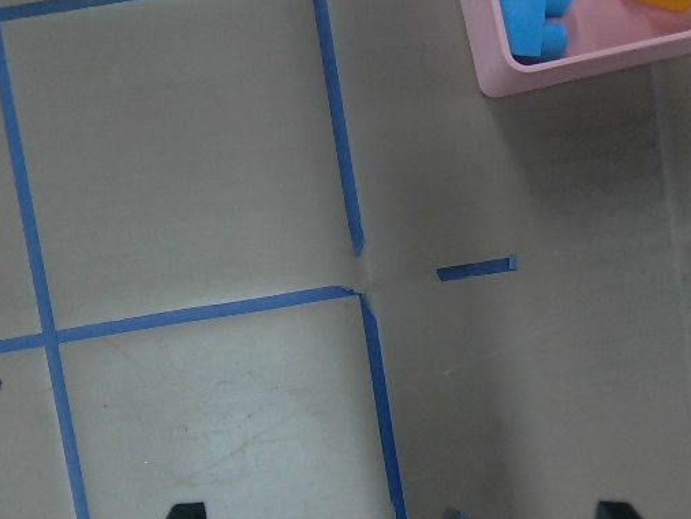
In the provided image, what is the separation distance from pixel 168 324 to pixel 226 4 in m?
0.240

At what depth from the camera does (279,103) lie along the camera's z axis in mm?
475

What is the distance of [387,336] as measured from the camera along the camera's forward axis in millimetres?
479

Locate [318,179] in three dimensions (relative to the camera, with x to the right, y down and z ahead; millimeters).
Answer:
(-20, -60, 476)

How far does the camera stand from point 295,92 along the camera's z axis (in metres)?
0.475

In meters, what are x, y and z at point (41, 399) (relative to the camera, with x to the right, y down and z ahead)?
(-0.230, 0.106, 0.478)

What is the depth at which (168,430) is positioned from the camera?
1.572ft

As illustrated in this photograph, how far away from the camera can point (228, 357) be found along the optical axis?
0.478 meters

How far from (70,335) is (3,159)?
0.139 meters

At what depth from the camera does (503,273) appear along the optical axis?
0.479 meters

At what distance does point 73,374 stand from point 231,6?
11.76 inches

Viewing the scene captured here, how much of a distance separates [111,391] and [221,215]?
0.517 feet

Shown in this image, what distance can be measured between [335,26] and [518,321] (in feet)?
0.851

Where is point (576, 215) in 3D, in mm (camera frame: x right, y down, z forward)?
(175, -34, 478)

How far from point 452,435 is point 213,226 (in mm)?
241

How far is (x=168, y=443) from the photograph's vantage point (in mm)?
479

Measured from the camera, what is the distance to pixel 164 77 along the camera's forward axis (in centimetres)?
47.4

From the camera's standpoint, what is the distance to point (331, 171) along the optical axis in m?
0.476
